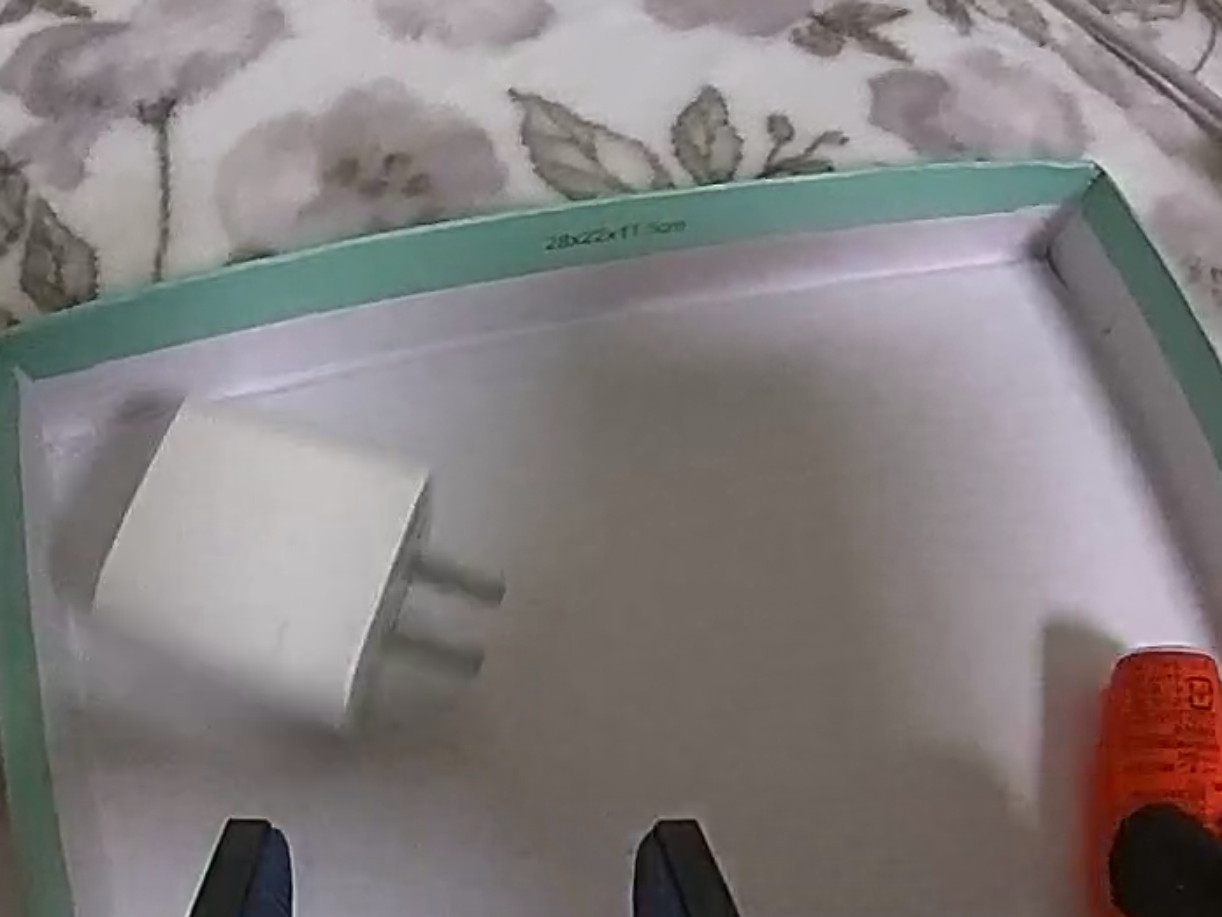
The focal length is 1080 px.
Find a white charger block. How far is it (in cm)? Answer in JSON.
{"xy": [265, 561], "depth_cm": 15.8}
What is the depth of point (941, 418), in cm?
20.0
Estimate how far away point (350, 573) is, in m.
0.16
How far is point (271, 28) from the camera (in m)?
0.24
